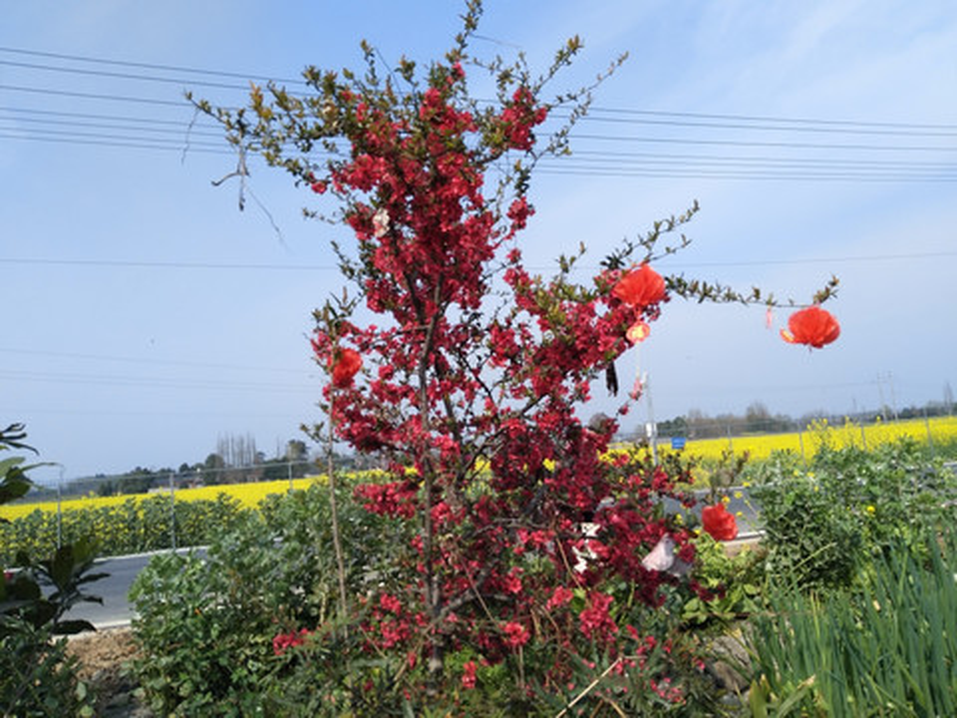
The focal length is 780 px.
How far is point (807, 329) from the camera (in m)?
3.50
